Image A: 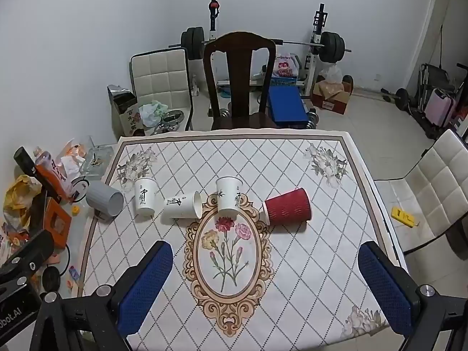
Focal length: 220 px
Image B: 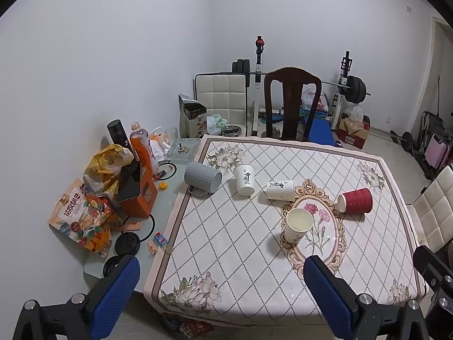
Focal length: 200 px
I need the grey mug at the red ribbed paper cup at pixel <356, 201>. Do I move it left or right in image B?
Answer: Right
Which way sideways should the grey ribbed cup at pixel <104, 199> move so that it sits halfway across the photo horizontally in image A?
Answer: Right
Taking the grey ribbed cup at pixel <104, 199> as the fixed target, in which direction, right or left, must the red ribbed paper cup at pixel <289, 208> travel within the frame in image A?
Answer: Left
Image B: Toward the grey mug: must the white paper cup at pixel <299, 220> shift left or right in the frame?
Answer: Left
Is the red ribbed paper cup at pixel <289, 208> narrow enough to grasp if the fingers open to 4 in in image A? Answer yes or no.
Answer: Yes
